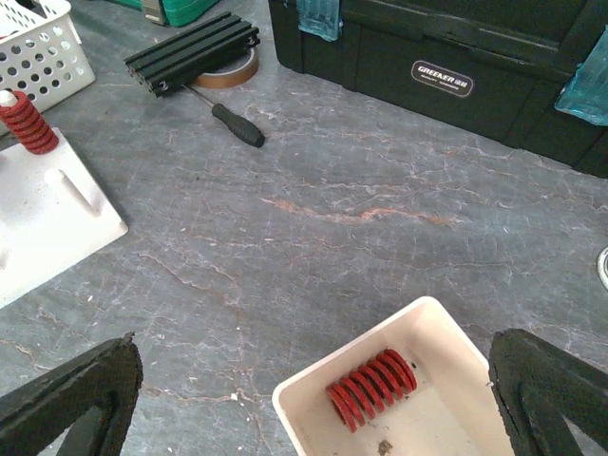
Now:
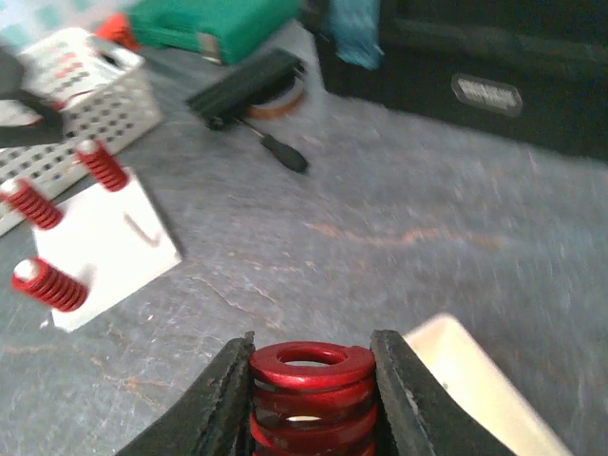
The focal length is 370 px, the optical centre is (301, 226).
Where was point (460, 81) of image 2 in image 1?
[417, 66]
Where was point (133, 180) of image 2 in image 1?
[64, 143]
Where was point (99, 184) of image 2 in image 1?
[21, 144]
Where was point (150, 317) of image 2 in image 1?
[90, 298]
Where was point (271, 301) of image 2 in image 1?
[228, 279]
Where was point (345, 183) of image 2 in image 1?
[303, 160]
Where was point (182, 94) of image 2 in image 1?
[119, 53]
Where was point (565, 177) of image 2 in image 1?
[506, 163]
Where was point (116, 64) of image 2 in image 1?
[37, 9]
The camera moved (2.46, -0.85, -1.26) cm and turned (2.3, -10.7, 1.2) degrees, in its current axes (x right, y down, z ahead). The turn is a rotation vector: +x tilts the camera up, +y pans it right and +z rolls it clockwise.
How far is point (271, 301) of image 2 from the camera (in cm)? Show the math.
Same point in image 1: (228, 279)
Lens distortion: small
Without the rotation = (228, 279) rotated by (-2.3, 10.7, -1.2) degrees = (299, 294)
Parallax in x = 299 − 271 = 28 px
Pixels from centre = 299 − 301 = -2 px
Depth = (focal length × move right − pixels from centre × move ahead) / parallax = (370 × 2.46 − (-2) × (-1.26)) / 28 = (910.2 − 2.52) / 28 = 907.68 / 28 = 32.4 cm
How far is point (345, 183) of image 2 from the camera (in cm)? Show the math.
Same point in image 1: (303, 160)
Lens distortion: small
Without the rotation = (303, 160) rotated by (-2.3, 10.7, -1.2) degrees = (371, 173)
Parallax in x = 371 − 345 = 26 px
Pixels from centre = 371 − 301 = 70 px
Depth = (focal length × move right − pixels from centre × move ahead) / parallax = (370 × 2.46 − 70 × (-1.26)) / 26 = (910.2 − (-88.2)) / 26 = 998.4 / 26 = 38.4 cm
